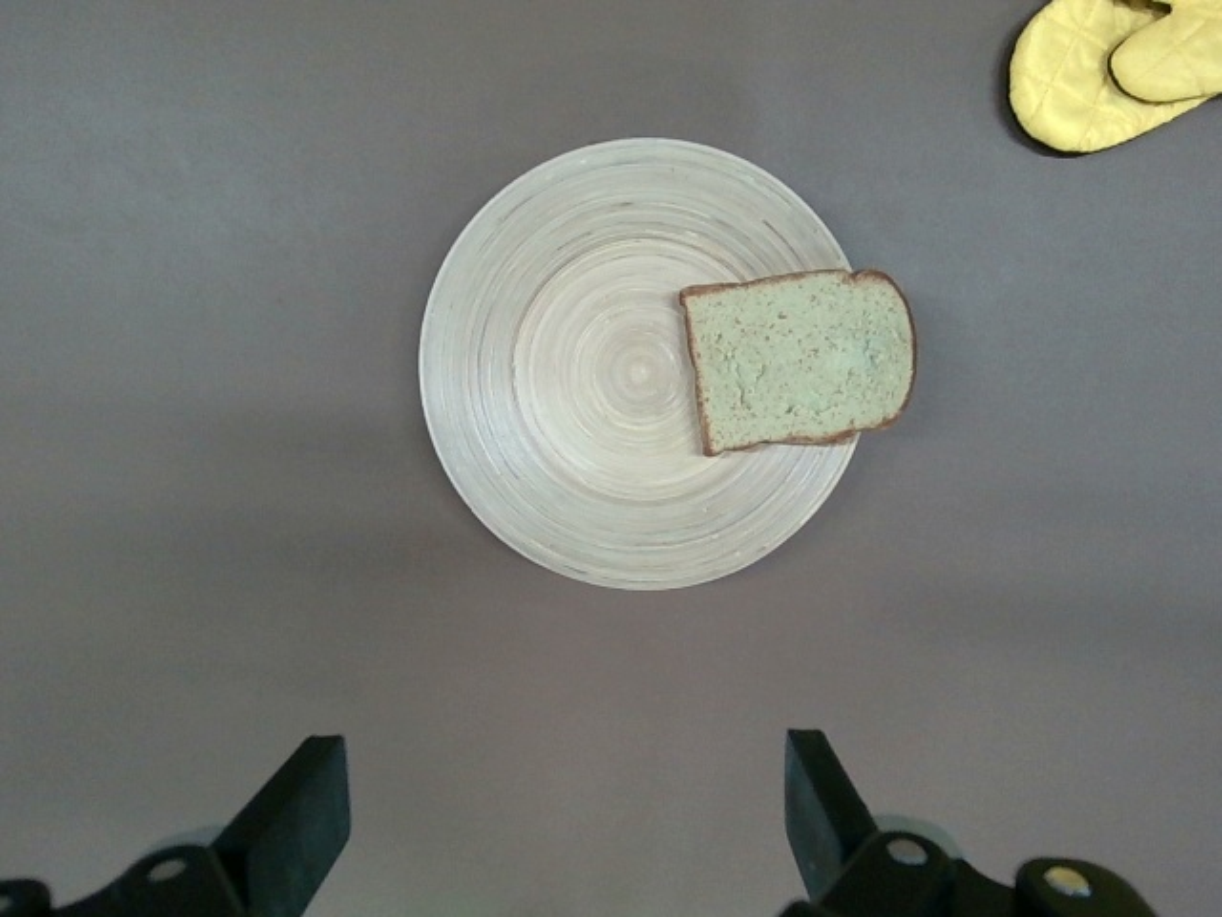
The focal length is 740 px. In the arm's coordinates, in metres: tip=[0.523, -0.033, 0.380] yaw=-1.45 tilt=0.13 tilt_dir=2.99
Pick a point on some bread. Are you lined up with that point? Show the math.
Bread: at (804, 358)
Spot straight below the gripper: (620, 442)
Gap right in the image ~ 0.122 m
Gap up in the image ~ 0.060 m
Image right, in the arm's axes = (cos(yaw), sin(yaw)) = (cos(-1.45), sin(-1.45)) = (0.121, -0.993)
Image up, in the arm's axes = (-sin(yaw), cos(yaw)) = (0.993, 0.121)
Move = gap right * image right + gap up * image up = 0.122 * (0.121, -0.993) + 0.060 * (0.993, 0.121) = (0.074, -0.114) m
Goal = tip + move = (0.523, -0.033) + (0.074, -0.114) = (0.597, -0.147) m
Length of the move = sqrt(0.074**2 + (-0.114)**2) = 0.136 m
Lined up (within 0.02 m)? 0.136 >= 0.02, so no
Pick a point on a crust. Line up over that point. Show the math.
Crust: at (867, 276)
Spot straight below the gripper: (620, 442)
Gap right in the image ~ 0.156 m
Gap up in the image ~ 0.110 m
Image right, in the arm's axes = (cos(yaw), sin(yaw)) = (cos(-1.45), sin(-1.45)) = (0.121, -0.993)
Image up, in the arm's axes = (-sin(yaw), cos(yaw)) = (0.993, 0.121)
Move = gap right * image right + gap up * image up = 0.156 * (0.121, -0.993) + 0.110 * (0.993, 0.121) = (0.128, -0.142) m
Goal = tip + move = (0.523, -0.033) + (0.128, -0.142) = (0.651, -0.175) m
Length of the move = sqrt(0.128**2 + (-0.142)**2) = 0.191 m
Lined up before the move (within 0.02 m)? 0.191 >= 0.02, so no
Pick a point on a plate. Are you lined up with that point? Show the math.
Plate: at (558, 390)
Spot straight below the gripper: (620, 442)
Gap right in the image ~ -0.043 m
Gap up in the image ~ 0.037 m
Image right, in the arm's axes = (cos(yaw), sin(yaw)) = (cos(-1.45), sin(-1.45)) = (0.121, -0.993)
Image up, in the arm's axes = (-sin(yaw), cos(yaw)) = (0.993, 0.121)
Move = gap right * image right + gap up * image up = -0.043 * (0.121, -0.993) + 0.037 * (0.993, 0.121) = (0.032, 0.047) m
Goal = tip + move = (0.523, -0.033) + (0.032, 0.047) = (0.555, 0.014) m
Length of the move = sqrt(0.032**2 + 0.047**2) = 0.057 m
Lined up (within 0.02 m)? 0.057 >= 0.02, so no
